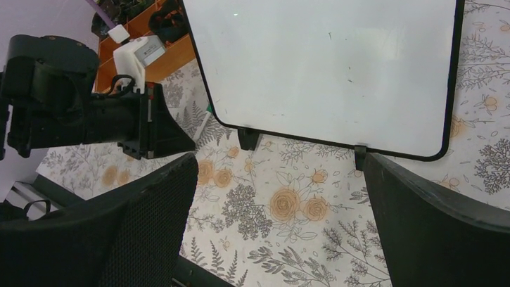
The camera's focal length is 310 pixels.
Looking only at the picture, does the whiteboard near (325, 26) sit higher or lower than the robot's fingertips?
Higher.
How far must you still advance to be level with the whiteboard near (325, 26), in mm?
169 millimetres.
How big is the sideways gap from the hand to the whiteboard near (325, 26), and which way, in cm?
4.0 centimetres right.
